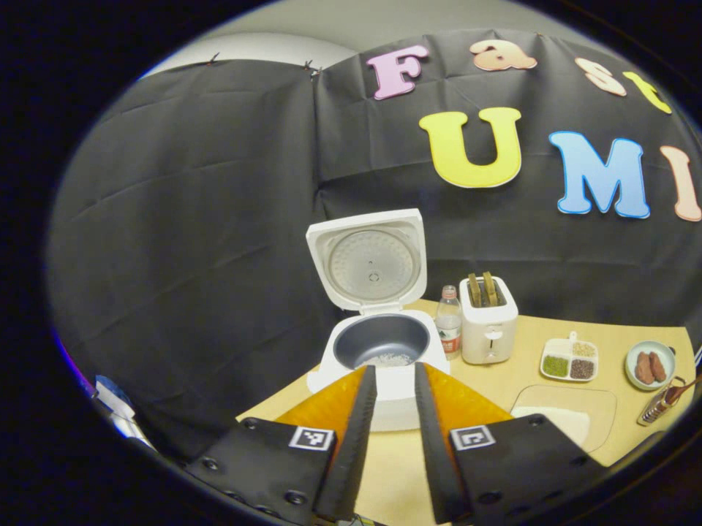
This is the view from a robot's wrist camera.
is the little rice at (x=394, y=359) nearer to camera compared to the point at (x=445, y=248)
yep
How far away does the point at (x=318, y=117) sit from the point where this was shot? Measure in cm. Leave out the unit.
99.4
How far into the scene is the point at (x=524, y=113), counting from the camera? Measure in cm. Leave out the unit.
43.3
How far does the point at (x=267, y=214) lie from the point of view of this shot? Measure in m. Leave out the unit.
0.914
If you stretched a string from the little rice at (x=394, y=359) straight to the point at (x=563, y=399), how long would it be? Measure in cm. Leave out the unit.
45.2
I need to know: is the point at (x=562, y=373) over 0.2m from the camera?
yep
